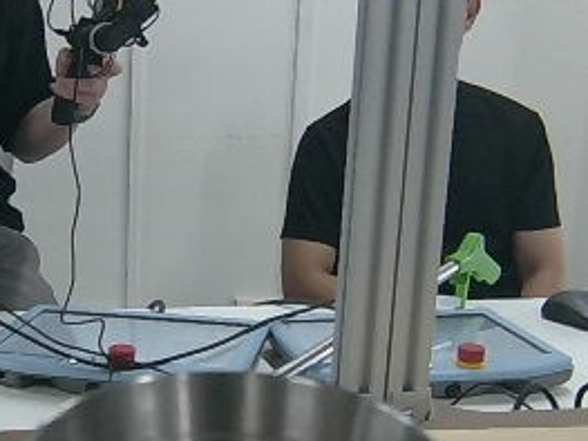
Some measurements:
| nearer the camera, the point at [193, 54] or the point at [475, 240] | the point at [475, 240] |
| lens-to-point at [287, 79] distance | 2.69 m |
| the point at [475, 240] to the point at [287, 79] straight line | 1.37 m |
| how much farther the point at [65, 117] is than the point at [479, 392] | 0.26 m |
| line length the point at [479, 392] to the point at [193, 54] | 1.67 m |
